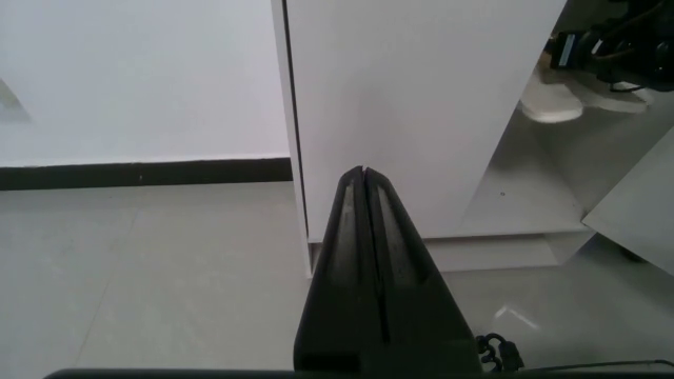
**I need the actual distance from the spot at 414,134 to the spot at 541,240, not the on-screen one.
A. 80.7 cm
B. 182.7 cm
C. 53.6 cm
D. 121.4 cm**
C

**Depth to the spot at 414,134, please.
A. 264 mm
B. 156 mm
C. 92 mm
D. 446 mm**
D

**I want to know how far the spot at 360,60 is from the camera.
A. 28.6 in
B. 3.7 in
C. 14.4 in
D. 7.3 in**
C

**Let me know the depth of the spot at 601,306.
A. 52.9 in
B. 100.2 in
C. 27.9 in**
C

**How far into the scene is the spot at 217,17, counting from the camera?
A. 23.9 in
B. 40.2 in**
A

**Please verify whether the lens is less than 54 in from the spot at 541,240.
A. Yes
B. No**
A

